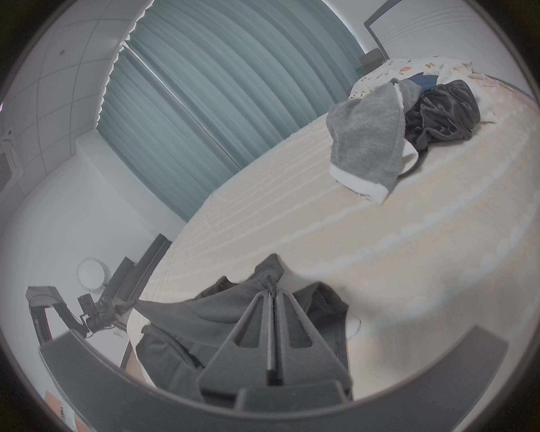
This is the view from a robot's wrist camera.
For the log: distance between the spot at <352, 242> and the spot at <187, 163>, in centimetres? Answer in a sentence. The spot at <352, 242> and the spot at <187, 163> sit about 198.6 cm from each other.
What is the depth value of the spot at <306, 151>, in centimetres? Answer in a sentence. The distance between the lens and the spot at <306, 151> is 50.6 cm.
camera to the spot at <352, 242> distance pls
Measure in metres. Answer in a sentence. The spot at <352, 242> lies at roughly 0.169 m from the camera.
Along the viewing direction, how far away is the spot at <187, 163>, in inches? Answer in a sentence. Looking through the camera, the spot at <187, 163> is about 64.2 in away.
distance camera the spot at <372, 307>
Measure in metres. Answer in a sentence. The range from the camera to the spot at <372, 307> is 0.105 m.
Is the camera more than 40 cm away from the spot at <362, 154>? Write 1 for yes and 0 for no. 0
